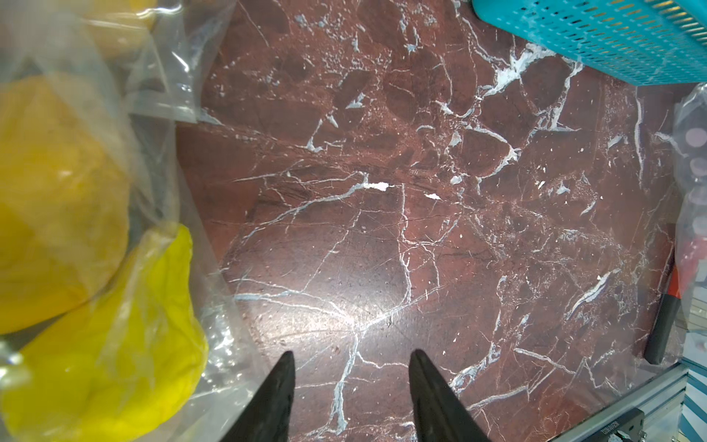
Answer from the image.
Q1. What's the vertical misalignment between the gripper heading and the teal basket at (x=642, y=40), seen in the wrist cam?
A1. That's 118 millimetres up, gripper frame.

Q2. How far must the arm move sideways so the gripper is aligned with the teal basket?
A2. For the teal basket: 228 millimetres right.

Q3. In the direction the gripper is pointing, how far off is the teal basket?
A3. Approx. 171 millimetres.

